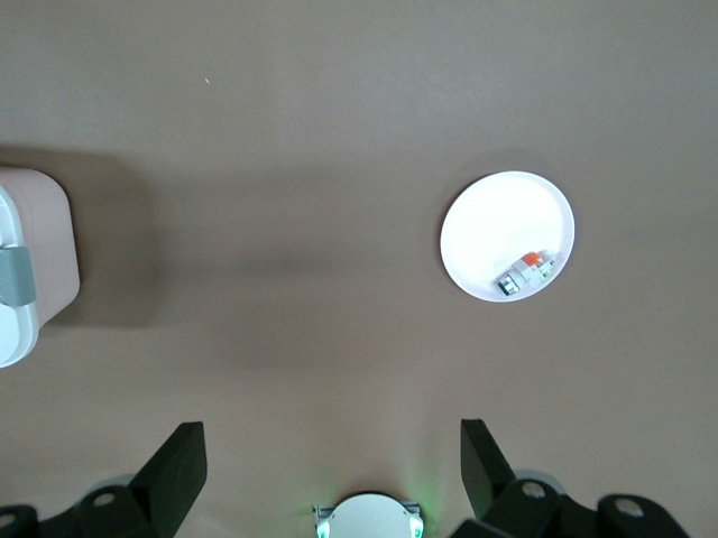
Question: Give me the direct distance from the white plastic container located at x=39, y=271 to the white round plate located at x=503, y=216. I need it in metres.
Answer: 0.587 m

